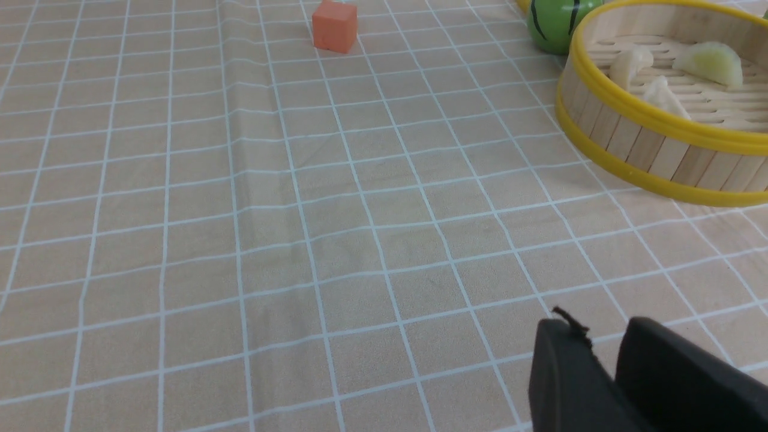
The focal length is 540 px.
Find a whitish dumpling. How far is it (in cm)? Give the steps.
Position in the image: (710, 60)
Edges: (706, 78), (717, 42)
Size in pixels = √((717 - 706)² + (78 - 42)²) = 38 px
True size ≈ 3.2 cm
Distance from the camera = focal length × true size / size in pixels = 540 × 3.2 / 38 = 45.5 cm
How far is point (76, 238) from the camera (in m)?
0.383
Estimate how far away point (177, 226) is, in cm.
39.4
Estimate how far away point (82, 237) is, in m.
0.383
